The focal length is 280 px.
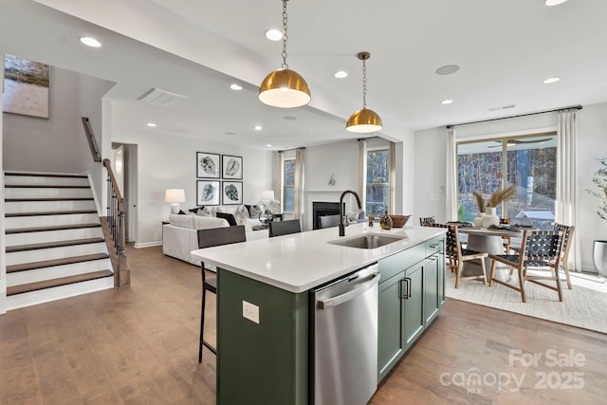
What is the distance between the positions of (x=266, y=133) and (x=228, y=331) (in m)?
5.72

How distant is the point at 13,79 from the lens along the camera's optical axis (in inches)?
206

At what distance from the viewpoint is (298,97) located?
218 cm

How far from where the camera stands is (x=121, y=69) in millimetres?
3148

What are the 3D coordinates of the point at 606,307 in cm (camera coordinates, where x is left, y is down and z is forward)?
(-334, 116, 308)

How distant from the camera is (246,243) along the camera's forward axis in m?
2.06

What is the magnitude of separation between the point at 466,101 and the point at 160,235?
275 inches

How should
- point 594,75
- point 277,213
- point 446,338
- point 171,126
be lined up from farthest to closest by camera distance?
point 277,213 → point 171,126 → point 594,75 → point 446,338

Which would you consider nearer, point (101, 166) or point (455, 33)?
point (455, 33)

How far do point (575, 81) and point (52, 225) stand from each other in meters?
7.37

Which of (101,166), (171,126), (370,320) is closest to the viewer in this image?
(370,320)

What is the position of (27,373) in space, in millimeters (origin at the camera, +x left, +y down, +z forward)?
(1952, 1206, 1975)

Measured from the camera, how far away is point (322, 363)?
1269 millimetres

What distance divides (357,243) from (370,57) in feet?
6.49

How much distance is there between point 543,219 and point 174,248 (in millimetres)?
6769

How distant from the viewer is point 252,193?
8.94 m

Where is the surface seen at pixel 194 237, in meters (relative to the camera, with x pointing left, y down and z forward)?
(1.84, 0.60, 4.75)

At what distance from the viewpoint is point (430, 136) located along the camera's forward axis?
6105 mm

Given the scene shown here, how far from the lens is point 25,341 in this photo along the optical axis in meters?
2.37

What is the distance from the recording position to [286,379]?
1.20 metres

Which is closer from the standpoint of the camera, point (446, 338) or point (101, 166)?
point (446, 338)

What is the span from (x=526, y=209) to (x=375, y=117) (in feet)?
14.2

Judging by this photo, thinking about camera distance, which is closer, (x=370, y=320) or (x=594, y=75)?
(x=370, y=320)
